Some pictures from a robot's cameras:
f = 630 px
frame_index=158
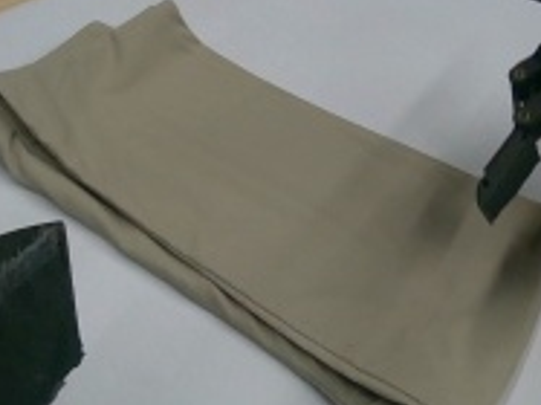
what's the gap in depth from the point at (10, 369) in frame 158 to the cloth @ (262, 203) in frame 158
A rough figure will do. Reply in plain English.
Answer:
The cloth @ (262, 203) in frame 158 sits 0.26 m further back.
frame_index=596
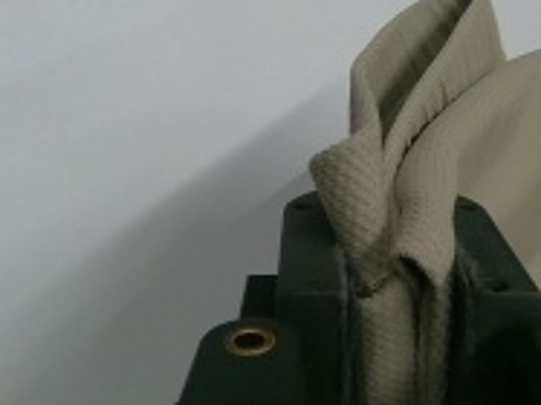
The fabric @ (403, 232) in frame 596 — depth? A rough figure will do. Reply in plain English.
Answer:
It's 0.08 m away.
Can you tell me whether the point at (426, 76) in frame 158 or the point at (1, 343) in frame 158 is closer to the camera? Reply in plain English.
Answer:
The point at (1, 343) in frame 158 is closest.
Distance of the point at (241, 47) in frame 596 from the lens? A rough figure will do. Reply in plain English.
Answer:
0.26 m or so.
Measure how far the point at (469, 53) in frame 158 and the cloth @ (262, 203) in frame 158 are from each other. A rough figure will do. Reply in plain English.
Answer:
Estimated: 0.25 m.
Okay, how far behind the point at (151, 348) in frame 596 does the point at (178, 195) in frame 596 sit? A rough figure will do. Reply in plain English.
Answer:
About 0.04 m further away.
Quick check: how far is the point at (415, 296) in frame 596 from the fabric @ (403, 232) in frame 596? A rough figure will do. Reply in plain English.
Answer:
Looks like 0.01 m.
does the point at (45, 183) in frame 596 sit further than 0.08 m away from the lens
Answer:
yes
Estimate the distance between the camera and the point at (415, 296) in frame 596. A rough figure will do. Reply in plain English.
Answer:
I'd estimate 0.08 m.
